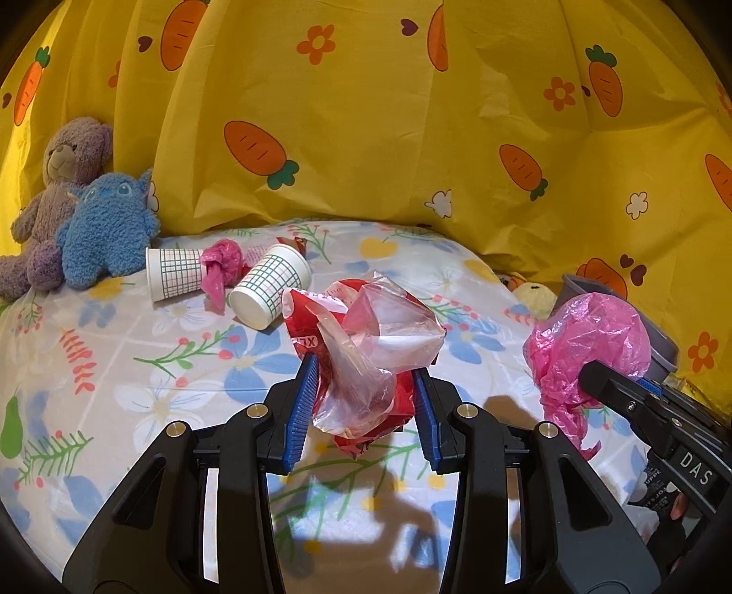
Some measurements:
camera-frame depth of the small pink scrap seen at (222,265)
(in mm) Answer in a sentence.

The camera's distance to the small pink scrap seen at (222,265) comes out to 308 mm.

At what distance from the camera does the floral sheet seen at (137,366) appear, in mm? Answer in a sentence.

The camera sees the floral sheet seen at (137,366) at a depth of 196 mm.

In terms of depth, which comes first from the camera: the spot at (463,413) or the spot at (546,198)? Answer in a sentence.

Of the spot at (463,413) and the spot at (546,198), the one in front from the camera's view is the spot at (463,413).

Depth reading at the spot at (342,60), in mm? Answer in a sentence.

The depth at the spot at (342,60) is 329 mm.

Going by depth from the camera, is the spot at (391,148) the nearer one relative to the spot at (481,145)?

yes

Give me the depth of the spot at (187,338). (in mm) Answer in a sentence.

Along the camera's viewing axis, the spot at (187,338) is 242 mm out.

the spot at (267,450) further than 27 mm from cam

yes

